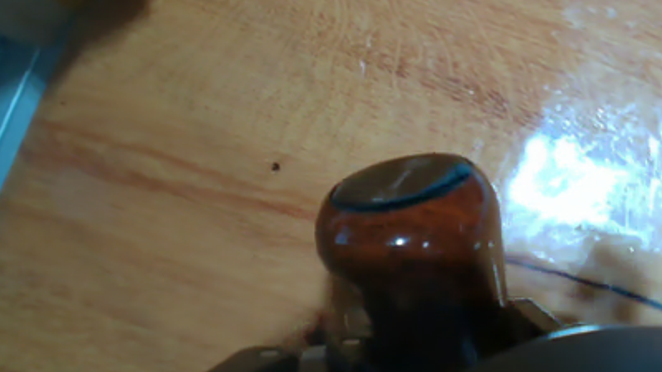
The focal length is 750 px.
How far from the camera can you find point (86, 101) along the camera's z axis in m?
0.405

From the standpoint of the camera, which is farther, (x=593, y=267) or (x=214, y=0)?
(x=214, y=0)

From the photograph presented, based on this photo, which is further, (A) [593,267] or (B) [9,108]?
(B) [9,108]

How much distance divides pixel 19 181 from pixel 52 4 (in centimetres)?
9.9

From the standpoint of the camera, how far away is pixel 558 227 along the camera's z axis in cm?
35.5

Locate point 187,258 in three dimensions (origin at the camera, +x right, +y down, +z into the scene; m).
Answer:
(-0.074, 0.038, 0.387)

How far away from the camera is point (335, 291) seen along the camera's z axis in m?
0.374

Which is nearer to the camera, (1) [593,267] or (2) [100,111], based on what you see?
(1) [593,267]

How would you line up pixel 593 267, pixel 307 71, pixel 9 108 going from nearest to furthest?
pixel 593 267 → pixel 307 71 → pixel 9 108

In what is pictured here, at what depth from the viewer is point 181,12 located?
0.399 metres

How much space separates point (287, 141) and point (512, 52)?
0.120 meters

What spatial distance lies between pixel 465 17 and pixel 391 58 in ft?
0.137

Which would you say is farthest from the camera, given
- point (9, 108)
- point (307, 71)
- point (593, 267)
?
point (9, 108)

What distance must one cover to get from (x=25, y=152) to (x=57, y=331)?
9.9 cm

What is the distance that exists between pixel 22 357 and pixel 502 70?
11.42 inches

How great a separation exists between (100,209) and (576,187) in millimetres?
243

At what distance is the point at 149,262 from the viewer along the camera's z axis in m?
0.391

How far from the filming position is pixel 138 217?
1.293 feet

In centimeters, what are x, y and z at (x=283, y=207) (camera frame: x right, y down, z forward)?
(-2.4, 1.1, 38.0)

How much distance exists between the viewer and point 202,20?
39.6 cm

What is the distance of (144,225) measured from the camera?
0.393 meters

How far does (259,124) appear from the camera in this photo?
38.6cm

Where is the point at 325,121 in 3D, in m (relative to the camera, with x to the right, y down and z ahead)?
(-0.003, -0.033, 0.379)
